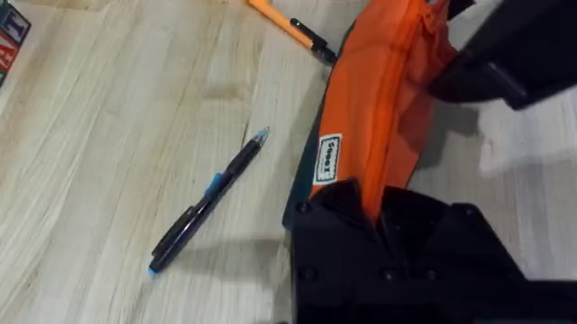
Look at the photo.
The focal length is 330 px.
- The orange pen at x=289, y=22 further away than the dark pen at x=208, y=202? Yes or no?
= yes
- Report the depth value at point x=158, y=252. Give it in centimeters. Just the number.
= 24.7
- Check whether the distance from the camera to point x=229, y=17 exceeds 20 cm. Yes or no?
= yes
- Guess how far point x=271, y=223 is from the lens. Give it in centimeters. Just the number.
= 26.1
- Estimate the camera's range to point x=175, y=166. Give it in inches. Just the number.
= 11.0
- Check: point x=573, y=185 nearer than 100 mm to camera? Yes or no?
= no
